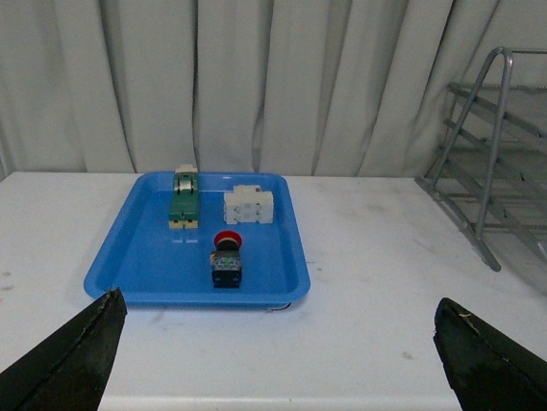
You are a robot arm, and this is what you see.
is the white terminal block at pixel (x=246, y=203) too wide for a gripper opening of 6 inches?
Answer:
no
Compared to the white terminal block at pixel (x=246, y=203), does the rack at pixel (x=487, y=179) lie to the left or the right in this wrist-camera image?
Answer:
right
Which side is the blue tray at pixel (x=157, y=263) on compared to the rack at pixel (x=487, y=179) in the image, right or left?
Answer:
left
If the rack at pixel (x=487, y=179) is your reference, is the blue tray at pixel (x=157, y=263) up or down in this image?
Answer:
down
